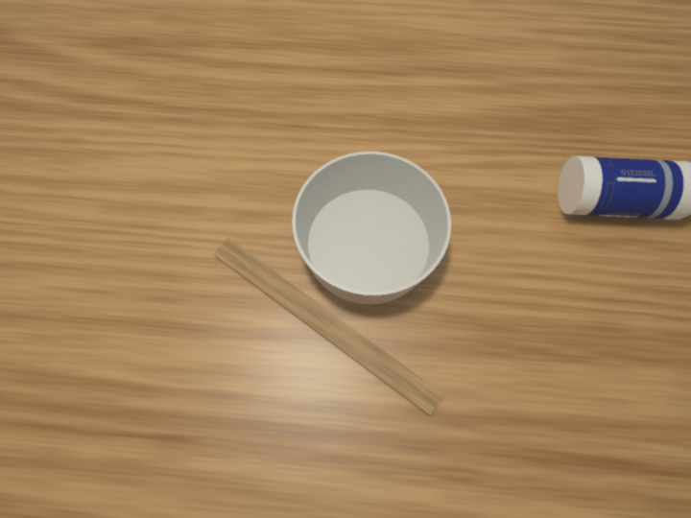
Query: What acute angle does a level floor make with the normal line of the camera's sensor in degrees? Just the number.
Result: 69
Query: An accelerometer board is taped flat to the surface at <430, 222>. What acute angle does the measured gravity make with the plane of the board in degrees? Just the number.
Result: 9
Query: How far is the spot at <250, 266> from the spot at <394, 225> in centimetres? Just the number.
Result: 14
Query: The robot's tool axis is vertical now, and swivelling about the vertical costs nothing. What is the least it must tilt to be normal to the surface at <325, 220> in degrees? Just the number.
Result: 0
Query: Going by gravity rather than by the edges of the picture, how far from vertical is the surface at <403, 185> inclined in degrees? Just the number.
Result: 8
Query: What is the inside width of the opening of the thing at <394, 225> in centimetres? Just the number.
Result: 12
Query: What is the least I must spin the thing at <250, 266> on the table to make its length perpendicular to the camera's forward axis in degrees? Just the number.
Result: 36
